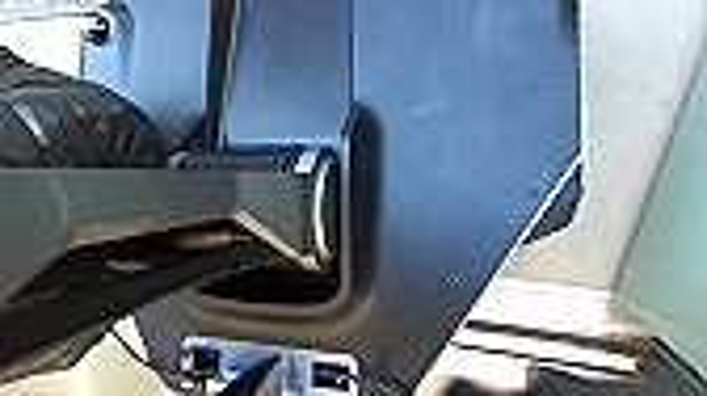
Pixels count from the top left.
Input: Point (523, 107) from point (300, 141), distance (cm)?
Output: Estimated: 24.8 cm.
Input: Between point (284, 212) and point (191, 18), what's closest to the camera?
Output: Looks like point (284, 212).
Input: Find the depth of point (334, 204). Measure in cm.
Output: Roughly 38.2 cm from the viewpoint.
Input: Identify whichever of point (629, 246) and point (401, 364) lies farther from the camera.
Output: Point (629, 246), by depth.
